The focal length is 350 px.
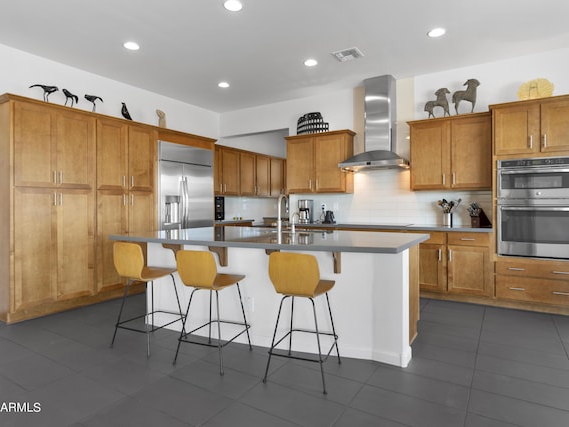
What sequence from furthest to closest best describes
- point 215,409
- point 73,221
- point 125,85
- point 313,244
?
1. point 125,85
2. point 73,221
3. point 313,244
4. point 215,409

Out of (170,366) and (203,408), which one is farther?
(170,366)

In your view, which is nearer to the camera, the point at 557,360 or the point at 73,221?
the point at 557,360

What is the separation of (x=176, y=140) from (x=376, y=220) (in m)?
3.20

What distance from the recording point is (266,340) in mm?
2891

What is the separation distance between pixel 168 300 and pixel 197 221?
2124 millimetres

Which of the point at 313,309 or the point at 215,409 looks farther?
the point at 313,309

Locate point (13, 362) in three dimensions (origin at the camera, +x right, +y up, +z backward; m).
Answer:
(-2.00, -1.10, -2.64)

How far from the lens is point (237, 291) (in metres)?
3.04

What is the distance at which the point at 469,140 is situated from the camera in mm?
4284

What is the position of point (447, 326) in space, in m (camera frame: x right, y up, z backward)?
(1.55, -1.08, -3.36)

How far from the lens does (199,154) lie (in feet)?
17.9

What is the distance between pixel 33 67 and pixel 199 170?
231cm

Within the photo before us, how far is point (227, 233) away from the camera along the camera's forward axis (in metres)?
3.31

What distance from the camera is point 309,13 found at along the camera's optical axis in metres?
3.25

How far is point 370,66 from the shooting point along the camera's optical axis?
4502mm

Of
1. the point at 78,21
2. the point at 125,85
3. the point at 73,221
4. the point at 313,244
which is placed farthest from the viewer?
the point at 125,85

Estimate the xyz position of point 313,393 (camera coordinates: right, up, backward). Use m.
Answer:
(0.18, -1.10, -2.16)

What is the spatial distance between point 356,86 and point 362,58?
40.0 inches

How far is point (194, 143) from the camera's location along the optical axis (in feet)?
18.1

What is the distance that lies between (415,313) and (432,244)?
5.01 ft

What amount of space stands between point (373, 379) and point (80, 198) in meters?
3.62

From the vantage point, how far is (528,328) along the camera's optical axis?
328 cm
